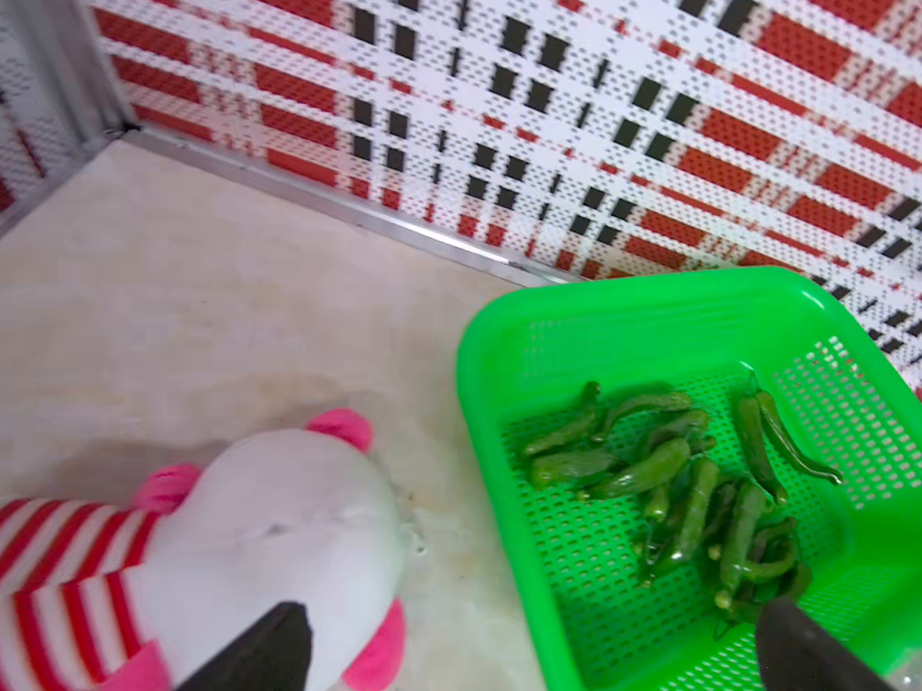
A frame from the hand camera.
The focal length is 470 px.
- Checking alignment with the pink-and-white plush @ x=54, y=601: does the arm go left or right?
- The answer is left.
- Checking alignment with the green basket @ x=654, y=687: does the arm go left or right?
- The answer is right.
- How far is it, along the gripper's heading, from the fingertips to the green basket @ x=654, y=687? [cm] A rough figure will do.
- Approx. 10 centimetres.
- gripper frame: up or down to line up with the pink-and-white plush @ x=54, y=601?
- It's down.
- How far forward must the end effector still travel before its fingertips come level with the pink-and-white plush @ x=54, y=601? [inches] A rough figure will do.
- Around 2 inches forward.
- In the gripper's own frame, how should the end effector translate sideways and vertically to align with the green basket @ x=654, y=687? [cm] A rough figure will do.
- Move the gripper 8 centimetres right and 20 centimetres down.
